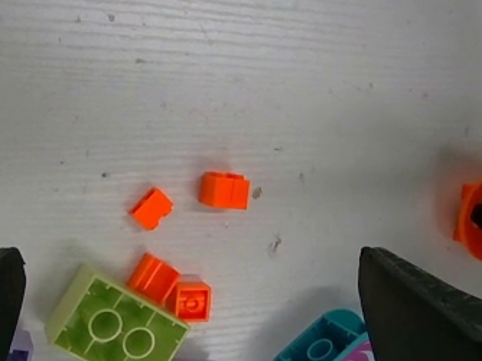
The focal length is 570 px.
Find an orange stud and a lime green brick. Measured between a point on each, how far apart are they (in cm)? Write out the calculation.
Orange stud: pixel (225, 191), depth ≈ 23.8 cm
Lime green brick: pixel (104, 324), depth ≈ 22.4 cm
Difference in the image plane ≈ 7.2 cm
Depth difference = 23.8 - 22.4 = 1.4 cm
Distance = √(difference in the image plane² + depth difference²) = √(7.2² + 1.4²) = 7.3 cm
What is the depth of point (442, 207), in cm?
30.4
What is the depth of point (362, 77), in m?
0.274
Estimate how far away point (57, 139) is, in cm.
22.3
